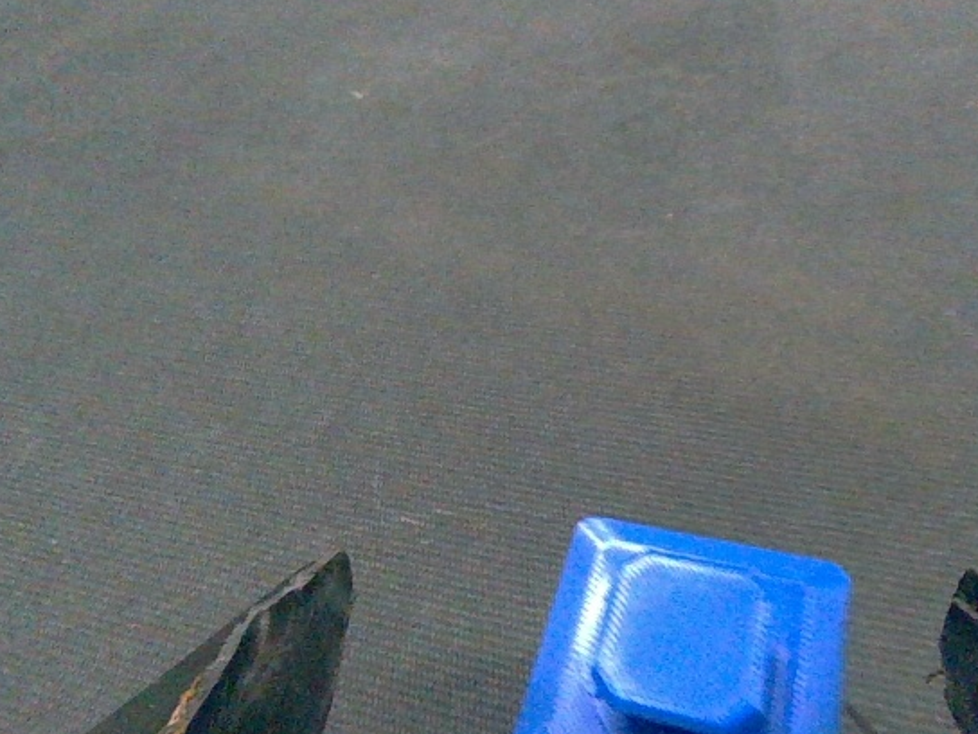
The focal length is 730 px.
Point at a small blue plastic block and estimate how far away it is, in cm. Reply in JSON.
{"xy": [680, 722], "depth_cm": 9.0}
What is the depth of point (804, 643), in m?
0.101
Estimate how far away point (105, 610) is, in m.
0.205
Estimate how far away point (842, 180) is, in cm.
28.9
